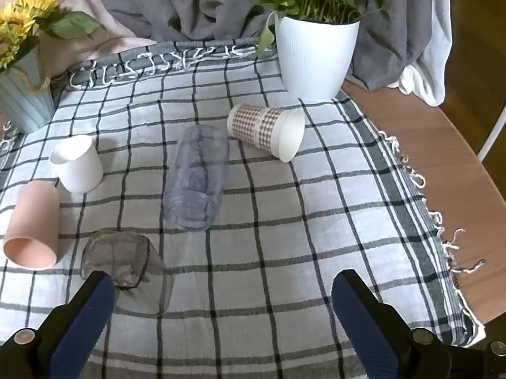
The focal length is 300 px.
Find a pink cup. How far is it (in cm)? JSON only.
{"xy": [33, 230], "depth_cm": 30.9}
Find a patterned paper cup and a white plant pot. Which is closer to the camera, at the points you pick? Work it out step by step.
Patterned paper cup: at (274, 130), depth ~ 38.3 cm
White plant pot: at (315, 52), depth ~ 42.1 cm
Comparison: 38.3 < 42.1
Closer: patterned paper cup
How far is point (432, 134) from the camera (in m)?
0.446
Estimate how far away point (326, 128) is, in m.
0.460
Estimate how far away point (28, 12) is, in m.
0.379
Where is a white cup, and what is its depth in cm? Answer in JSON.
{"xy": [85, 175], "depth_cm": 39.2}
